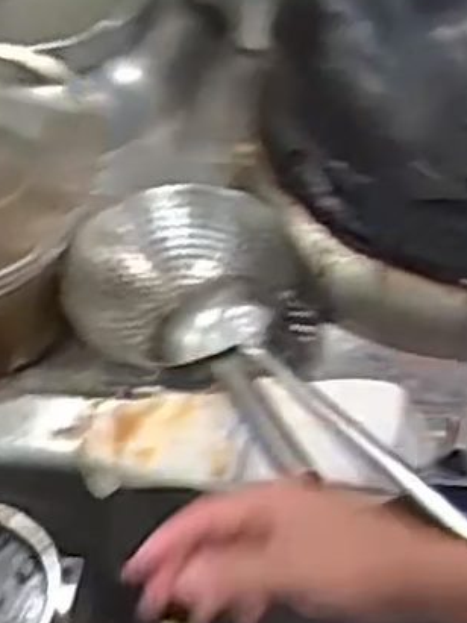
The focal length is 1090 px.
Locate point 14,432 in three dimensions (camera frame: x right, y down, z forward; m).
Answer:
(-0.215, 0.119, 1.062)

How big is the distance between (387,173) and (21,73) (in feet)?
1.45

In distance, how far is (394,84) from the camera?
1.18 meters

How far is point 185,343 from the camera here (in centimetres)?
114.7

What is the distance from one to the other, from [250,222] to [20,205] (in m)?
0.23

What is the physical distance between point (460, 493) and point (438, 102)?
43.9 centimetres

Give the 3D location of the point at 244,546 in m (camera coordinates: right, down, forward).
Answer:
(0.006, 0.124, 0.565)

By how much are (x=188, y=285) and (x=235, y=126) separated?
1.480 ft

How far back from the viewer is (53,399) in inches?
42.16

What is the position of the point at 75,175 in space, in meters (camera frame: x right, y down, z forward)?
(-0.145, -0.124, 1.008)

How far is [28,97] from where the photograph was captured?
49.87 inches

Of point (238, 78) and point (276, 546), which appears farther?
point (238, 78)

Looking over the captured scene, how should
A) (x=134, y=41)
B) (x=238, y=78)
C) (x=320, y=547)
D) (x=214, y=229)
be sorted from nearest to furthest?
(x=320, y=547), (x=214, y=229), (x=134, y=41), (x=238, y=78)

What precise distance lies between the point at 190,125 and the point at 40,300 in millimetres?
422

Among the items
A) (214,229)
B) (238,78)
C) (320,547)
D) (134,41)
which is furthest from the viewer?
(238,78)

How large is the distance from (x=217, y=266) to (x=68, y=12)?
52.9cm

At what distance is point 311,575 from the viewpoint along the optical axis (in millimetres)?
558

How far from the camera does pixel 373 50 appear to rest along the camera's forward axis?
117.1 centimetres

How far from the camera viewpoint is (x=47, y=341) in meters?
1.14

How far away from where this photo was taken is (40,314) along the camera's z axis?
1.14 m

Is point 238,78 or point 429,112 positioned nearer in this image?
point 429,112

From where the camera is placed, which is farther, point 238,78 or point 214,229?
point 238,78

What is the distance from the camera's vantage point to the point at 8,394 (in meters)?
1.12
